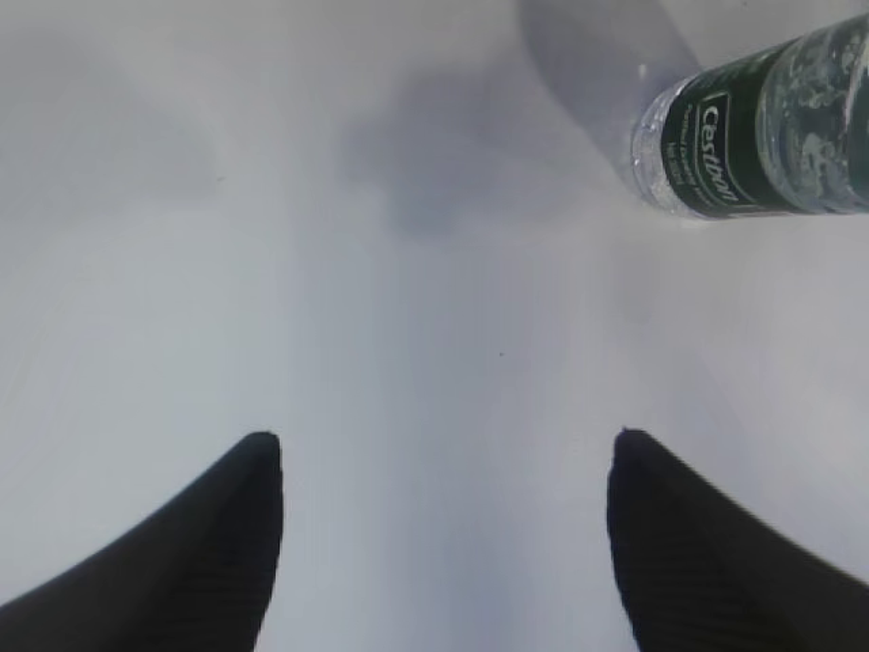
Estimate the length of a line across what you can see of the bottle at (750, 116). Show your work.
Actual span ≈ 5.4 cm
Edges: (748, 58), (755, 215)
Span in the image = √((755 − 748)² + (215 − 58)²) = 157 px
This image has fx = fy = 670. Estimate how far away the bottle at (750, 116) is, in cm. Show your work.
Depth = focal length × actual span ÷ span in the image = 670 × 5.4 ÷ 157 = 23.0 cm
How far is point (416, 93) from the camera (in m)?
0.266
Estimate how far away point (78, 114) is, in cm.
23.8
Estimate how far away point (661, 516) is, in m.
0.096
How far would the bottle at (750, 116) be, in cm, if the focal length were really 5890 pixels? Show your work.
Depth = focal length × actual span ÷ span in the image = 5890 × 5.4 ÷ 157 = 202.6 cm
